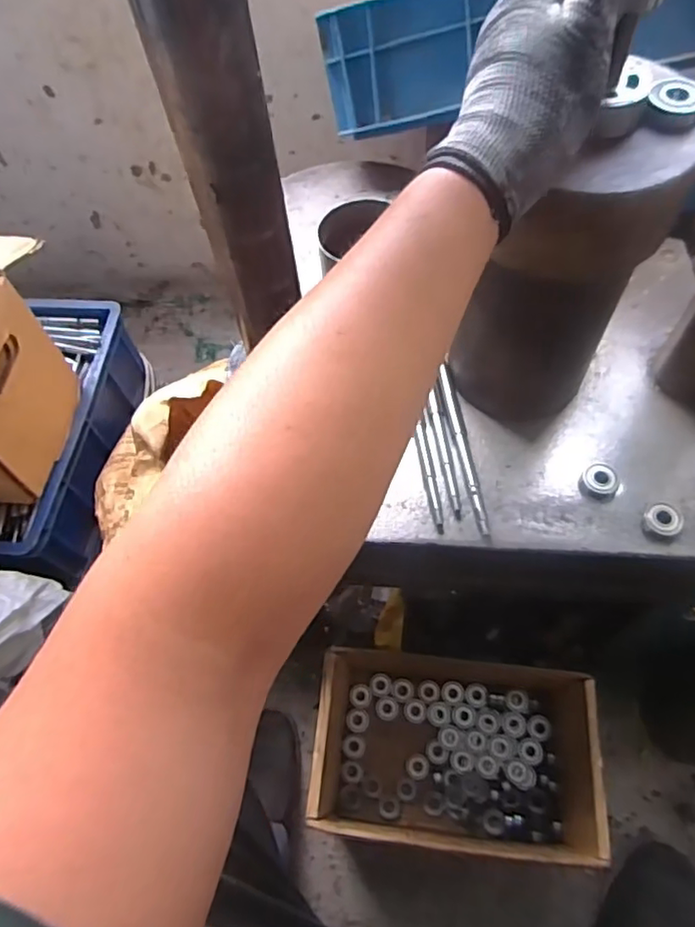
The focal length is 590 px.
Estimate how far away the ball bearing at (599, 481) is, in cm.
52.3
